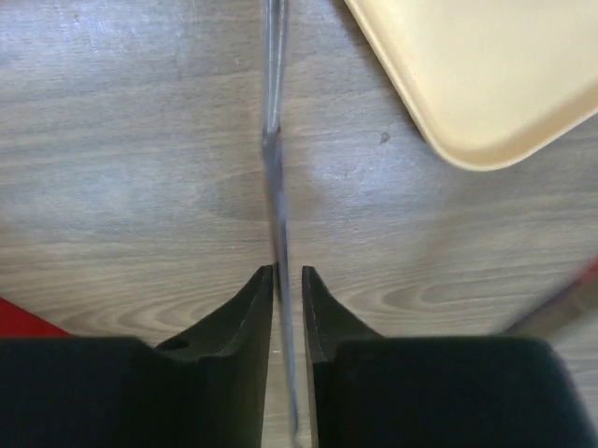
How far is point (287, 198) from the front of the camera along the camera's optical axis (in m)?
0.178

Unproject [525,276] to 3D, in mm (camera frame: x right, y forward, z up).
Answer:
(131, 213, -30)

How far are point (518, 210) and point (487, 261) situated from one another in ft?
0.109

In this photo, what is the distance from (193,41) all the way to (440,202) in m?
0.135

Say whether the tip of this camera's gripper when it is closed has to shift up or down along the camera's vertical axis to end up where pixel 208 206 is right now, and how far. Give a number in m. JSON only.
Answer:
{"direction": "up", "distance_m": 0.029}

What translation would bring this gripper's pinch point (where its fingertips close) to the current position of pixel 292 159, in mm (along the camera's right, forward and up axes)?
(2, 20, 50)

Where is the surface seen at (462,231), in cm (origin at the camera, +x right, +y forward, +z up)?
(8.6, 19.5, -0.3)

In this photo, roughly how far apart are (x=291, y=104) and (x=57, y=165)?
0.107m

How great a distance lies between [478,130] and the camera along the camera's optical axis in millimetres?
168

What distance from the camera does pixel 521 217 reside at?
0.637 feet

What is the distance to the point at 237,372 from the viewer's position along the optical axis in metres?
0.068

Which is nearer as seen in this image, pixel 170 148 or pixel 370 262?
pixel 170 148

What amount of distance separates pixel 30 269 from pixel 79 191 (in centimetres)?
5.4

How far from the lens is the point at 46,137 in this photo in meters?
0.155

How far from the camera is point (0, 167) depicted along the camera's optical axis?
0.159 m

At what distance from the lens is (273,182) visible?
174mm

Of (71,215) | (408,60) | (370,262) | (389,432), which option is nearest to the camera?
(389,432)

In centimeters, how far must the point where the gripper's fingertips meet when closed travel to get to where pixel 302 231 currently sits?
4.2

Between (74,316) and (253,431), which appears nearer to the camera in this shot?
(253,431)

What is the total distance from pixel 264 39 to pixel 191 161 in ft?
0.199

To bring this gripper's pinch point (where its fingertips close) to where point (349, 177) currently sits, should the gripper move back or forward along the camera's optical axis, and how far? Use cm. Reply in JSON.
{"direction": "forward", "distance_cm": 2.7}

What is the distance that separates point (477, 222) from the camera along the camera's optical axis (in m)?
0.193

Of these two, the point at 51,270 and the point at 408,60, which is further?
the point at 51,270

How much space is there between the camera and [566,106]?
16.5 cm

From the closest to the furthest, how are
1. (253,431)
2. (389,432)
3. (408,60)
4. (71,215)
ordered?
(389,432)
(253,431)
(408,60)
(71,215)

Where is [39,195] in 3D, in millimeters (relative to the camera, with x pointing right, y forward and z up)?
(-120, 166, 14)
